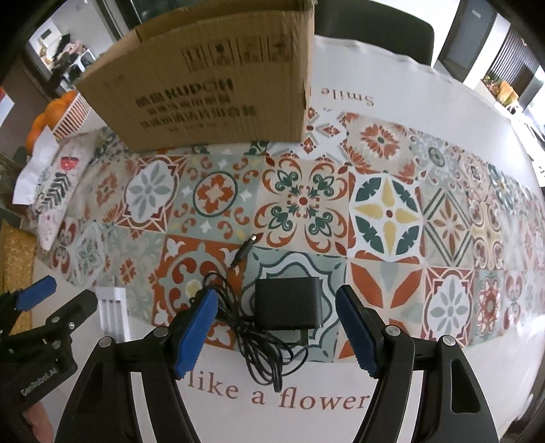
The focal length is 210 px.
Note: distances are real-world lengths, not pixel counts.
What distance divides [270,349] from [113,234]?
230 mm

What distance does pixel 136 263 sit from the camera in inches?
7.79

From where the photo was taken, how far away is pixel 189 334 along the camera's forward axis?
75 millimetres

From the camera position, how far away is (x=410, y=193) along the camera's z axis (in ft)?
0.659

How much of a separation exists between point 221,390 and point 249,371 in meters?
0.039

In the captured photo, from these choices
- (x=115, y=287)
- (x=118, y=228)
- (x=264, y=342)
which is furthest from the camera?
(x=118, y=228)

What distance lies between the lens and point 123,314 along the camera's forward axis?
17.8 centimetres

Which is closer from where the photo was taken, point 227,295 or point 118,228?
point 227,295

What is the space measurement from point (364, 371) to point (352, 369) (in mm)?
14

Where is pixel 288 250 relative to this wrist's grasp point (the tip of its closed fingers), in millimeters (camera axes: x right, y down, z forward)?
(11, -22, 64)

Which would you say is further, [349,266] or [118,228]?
[118,228]

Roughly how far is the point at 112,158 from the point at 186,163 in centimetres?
16.0

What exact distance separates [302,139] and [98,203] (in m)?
0.296

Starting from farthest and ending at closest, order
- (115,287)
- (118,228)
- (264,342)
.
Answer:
(118,228) > (115,287) > (264,342)

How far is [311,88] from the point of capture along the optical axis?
25.1cm

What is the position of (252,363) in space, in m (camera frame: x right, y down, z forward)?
(-0.019, 0.111, 0.155)

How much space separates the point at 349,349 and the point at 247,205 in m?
0.171

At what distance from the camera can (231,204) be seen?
0.679ft

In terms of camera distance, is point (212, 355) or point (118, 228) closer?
point (212, 355)

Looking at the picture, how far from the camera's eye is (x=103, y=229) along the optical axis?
0.213m

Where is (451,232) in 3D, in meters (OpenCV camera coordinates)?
(0.211, -0.003, 0.186)

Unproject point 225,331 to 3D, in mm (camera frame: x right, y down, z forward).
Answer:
(-46, 89, 177)

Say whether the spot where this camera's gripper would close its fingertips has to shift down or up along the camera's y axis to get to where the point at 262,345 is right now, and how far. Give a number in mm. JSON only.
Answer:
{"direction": "down", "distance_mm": 54}

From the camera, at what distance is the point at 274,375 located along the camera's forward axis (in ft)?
0.483

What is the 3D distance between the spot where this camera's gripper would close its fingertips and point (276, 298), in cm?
3.0

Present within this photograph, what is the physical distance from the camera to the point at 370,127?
227mm

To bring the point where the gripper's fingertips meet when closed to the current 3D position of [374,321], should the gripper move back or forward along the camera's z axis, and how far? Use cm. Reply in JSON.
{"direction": "back", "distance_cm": 5.1}
